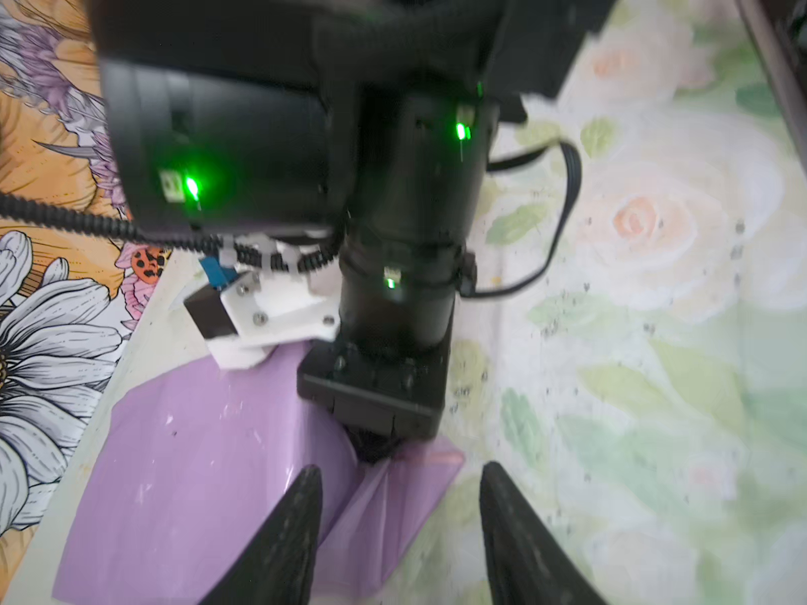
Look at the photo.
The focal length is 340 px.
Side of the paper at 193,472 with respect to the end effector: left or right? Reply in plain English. Left for the paper at 193,472.
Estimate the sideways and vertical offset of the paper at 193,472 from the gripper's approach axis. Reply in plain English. Go 12.5 centimeters to the left and 9.7 centimeters down.
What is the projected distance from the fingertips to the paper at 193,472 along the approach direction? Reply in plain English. 7.9 centimeters.
